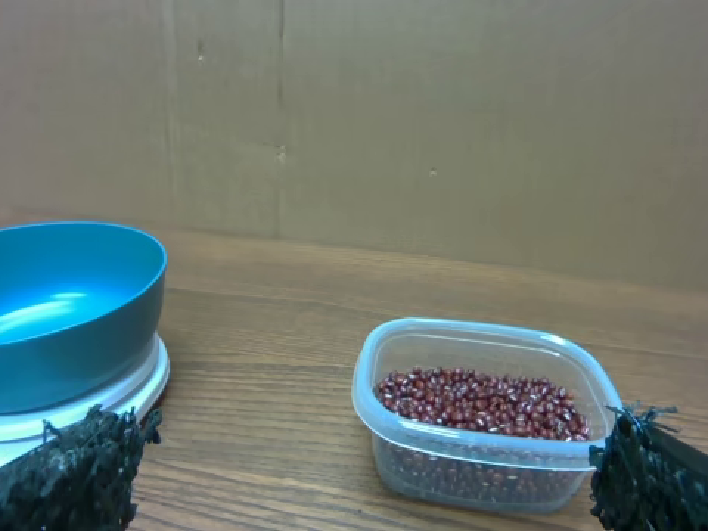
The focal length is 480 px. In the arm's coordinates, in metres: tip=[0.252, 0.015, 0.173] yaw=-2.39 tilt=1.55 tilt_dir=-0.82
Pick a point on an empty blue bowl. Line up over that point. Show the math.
Empty blue bowl: at (28, 313)
Where the gripper would land: below the picture
Gap right in the picture ≈ -0.259 m
Gap up in the picture ≈ 0.242 m
Picture right, in the arm's axes = (cos(yaw), sin(yaw)) = (cos(-2.39), sin(-2.39)) = (-0.731, -0.683)
Picture up, in the arm's axes = (-sin(yaw), cos(yaw)) = (0.683, -0.731)
Move = gap right × picture right + gap up × picture up = -0.259 × (-0.731, -0.683) + 0.242 × (0.683, -0.731) = (0.355, 0.000) m
New position = tip + move = (0.252, 0.015) + (0.355, 0.000) = (0.607, 0.015) m
Length of the move = √(0.355² + 0.000²) = 0.355 m
Lined up before the move (within 0.02 m)? 0.355 ≥ 0.02, so no
